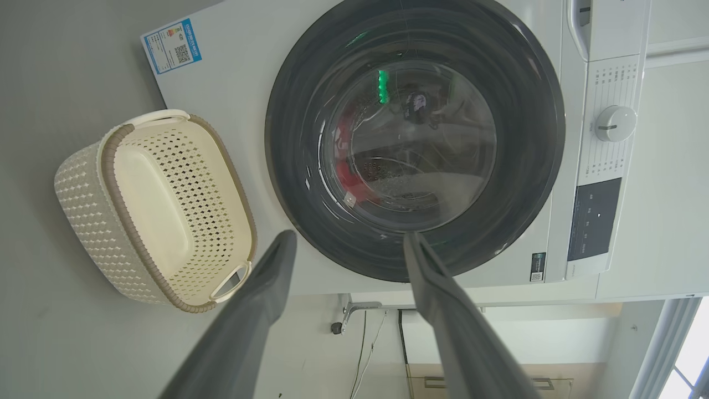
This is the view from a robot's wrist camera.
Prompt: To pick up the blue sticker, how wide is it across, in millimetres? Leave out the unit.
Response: 64

